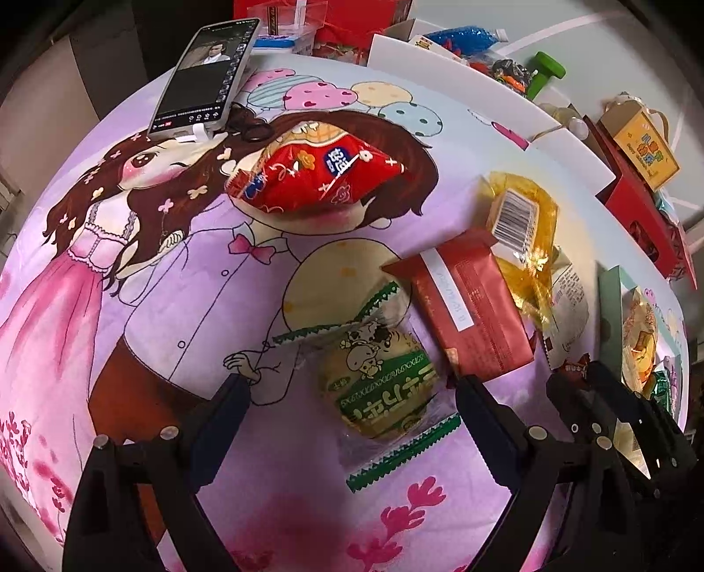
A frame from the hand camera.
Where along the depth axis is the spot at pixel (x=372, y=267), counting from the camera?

141 mm

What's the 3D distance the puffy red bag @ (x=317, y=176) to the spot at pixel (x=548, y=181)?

262 mm

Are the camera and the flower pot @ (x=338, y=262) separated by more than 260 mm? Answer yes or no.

not in view

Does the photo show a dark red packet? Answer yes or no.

yes

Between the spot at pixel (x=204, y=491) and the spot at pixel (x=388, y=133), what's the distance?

265 mm

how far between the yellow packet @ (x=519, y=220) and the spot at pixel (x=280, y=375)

149 mm

